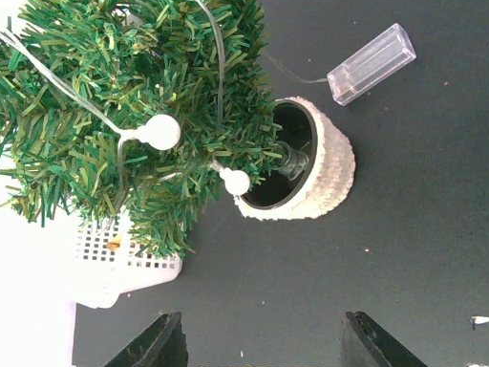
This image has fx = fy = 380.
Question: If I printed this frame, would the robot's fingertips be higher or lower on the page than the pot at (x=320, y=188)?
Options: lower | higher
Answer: lower

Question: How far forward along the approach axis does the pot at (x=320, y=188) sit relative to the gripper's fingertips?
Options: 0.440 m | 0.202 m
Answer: 0.202 m

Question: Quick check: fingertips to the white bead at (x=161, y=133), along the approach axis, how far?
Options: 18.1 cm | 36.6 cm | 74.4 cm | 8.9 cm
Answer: 8.9 cm

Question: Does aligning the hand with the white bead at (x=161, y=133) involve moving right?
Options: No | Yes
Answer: No

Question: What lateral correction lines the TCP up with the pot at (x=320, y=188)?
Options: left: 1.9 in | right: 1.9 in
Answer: right: 1.9 in

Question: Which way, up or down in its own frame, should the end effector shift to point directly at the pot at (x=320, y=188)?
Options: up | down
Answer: down

